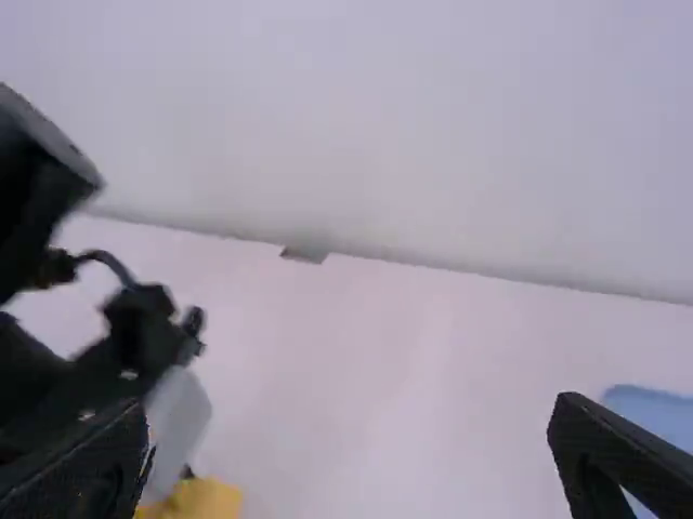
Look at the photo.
> How far does the point at (353,176) lie from the point of view of this shot in m? Just the number.
0.568
> The point at (18,268) and the point at (269,28): which of them is farther from the lens?
point at (269,28)
> i need the depth for the point at (536,360)
(Unit: m) Just the number.
0.448
> Estimate how far from the lens the point at (213,315) is. (Unit: m) Just the number.
0.516
> I'd like to know the distance between the point at (353,176) and the point at (18,268). (Unit: m) Just the number.
0.439
> From the viewpoint of this shot, is the point at (432,248) under 0.37 m away?
no
> Tell me if the point at (197,116) is nearer to the camera than 1.1 m.
yes
> Judging from the image, how far is the point at (197,116) from the point at (432,248) in m? Just the number.
0.373
